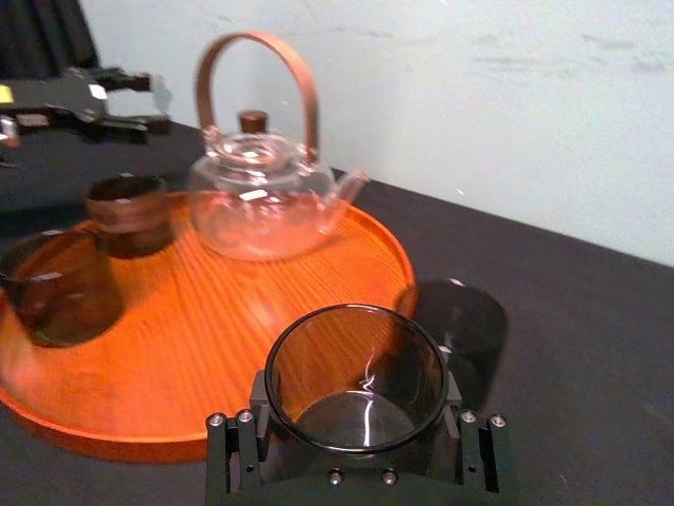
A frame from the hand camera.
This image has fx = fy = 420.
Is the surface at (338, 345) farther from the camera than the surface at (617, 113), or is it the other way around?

surface at (617, 113)

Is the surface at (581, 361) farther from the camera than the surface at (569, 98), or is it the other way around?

surface at (569, 98)

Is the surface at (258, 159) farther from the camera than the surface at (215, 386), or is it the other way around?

surface at (258, 159)

